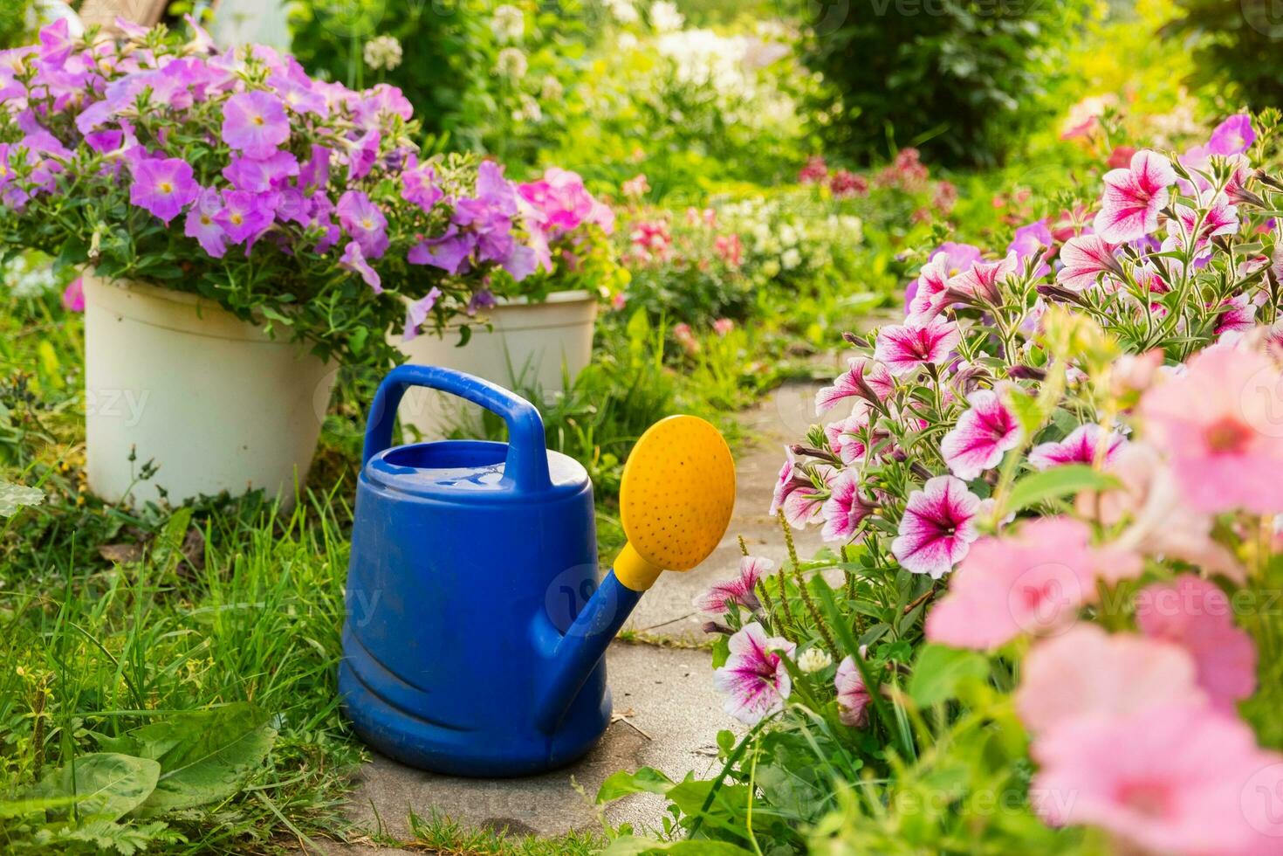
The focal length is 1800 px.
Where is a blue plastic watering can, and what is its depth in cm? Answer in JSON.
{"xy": [504, 582], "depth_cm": 146.3}
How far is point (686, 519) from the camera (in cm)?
137.7
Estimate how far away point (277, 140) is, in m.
1.744
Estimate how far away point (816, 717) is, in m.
1.258
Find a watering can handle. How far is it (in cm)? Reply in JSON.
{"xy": [479, 394], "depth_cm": 146.4}
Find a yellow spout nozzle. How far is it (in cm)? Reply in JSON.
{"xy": [674, 500], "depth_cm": 137.0}
